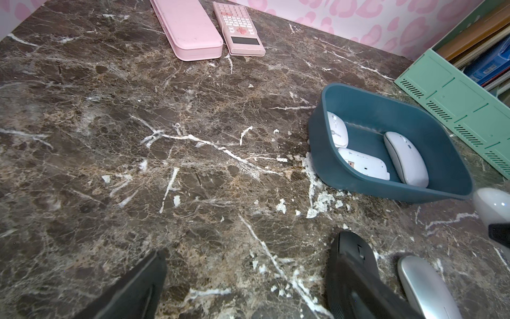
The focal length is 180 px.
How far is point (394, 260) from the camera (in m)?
0.246
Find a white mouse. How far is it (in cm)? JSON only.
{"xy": [404, 154], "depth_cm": 31.3}
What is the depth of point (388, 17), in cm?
52.2
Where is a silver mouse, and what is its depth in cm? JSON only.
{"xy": [427, 294], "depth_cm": 21.7}
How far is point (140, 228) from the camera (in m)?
0.193
